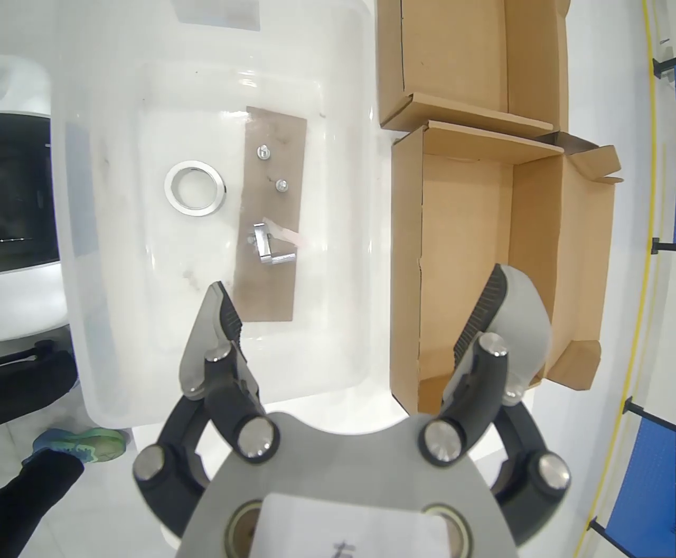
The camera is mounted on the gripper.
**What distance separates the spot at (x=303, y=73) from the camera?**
25.4 centimetres.

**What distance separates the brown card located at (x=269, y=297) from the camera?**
26.9 centimetres.

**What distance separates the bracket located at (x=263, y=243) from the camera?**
24.2 centimetres.

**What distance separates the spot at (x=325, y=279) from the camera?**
29.1 centimetres.

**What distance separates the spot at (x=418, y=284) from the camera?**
25.7 centimetres.

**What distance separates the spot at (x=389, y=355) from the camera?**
33.3 centimetres.

